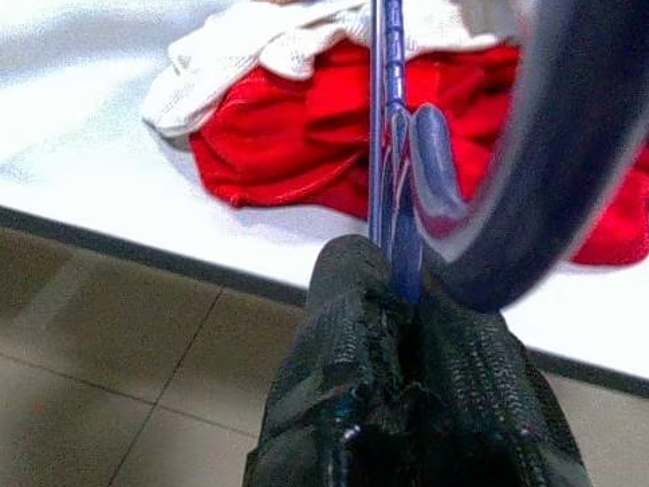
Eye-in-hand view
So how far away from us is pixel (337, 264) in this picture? 3.2 inches
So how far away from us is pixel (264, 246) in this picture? 11.1 inches
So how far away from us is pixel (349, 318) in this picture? 2.7 inches
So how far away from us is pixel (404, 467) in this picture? 2.4 inches
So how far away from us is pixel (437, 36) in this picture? 11.8 inches
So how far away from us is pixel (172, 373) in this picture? 38.4 inches
